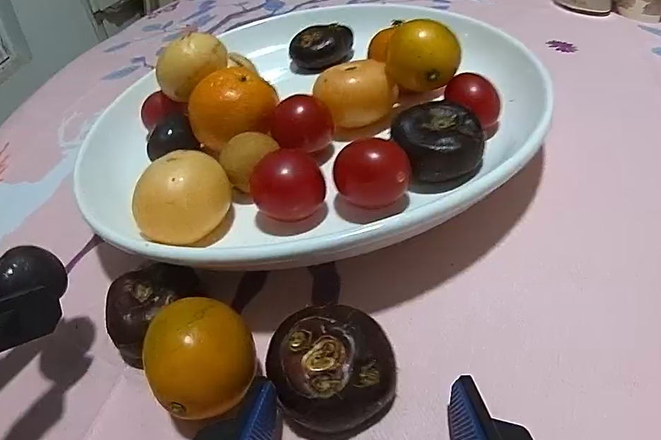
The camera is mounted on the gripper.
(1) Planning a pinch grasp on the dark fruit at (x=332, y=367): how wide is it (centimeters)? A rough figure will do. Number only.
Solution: 4
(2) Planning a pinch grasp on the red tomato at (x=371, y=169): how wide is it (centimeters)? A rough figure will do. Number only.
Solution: 3
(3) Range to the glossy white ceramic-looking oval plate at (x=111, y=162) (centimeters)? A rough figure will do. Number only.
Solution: 21
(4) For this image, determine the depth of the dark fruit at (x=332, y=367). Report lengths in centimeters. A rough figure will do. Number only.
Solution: 12
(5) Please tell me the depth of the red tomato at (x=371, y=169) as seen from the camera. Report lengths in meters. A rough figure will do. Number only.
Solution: 0.16
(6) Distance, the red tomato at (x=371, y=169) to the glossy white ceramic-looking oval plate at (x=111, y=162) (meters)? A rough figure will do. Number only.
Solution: 0.15
